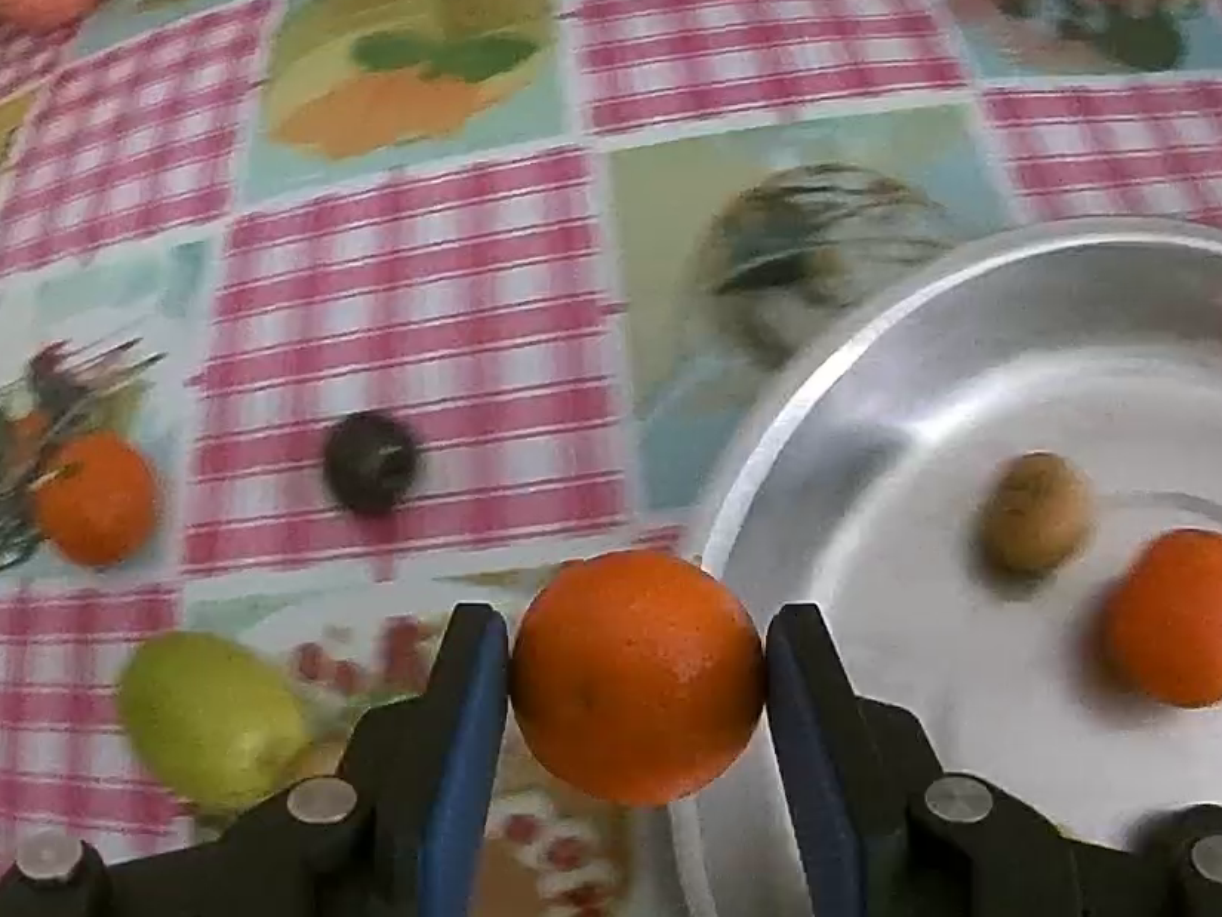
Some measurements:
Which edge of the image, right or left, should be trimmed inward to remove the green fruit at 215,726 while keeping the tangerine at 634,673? Left.
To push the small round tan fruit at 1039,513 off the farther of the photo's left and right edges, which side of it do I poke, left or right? Right.
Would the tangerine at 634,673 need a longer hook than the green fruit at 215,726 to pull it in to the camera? No.
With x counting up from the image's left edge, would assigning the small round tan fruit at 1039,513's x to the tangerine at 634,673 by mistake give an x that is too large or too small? Too large.
